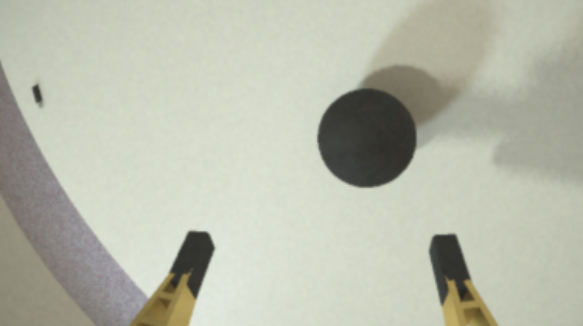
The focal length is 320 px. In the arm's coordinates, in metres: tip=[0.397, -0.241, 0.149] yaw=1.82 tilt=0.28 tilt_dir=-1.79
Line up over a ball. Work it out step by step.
Ball: pixel (367, 138)
Spot straight below the gripper: (357, 165)
Gap right in the image: about 0.013 m
Gap up in the image: about 0.033 m
Image right, in the arm's axes = (cos(yaw), sin(yaw)) = (cos(1.82), sin(1.82)) = (-0.247, 0.969)
Image up, in the arm's axes = (-sin(yaw), cos(yaw)) = (-0.969, -0.247)
Move = gap right * image right + gap up * image up = 0.013 * (-0.247, 0.969) + 0.033 * (-0.969, -0.247) = (-0.035, 0.004) m
New position = tip + move = (0.397, -0.241) + (-0.035, 0.004) = (0.362, -0.237) m
Length of the move = sqrt((-0.035)^2 + 0.004^2) = 0.035 m
Lined up before the move (within 0.02 m)? 0.035 >= 0.02, so no
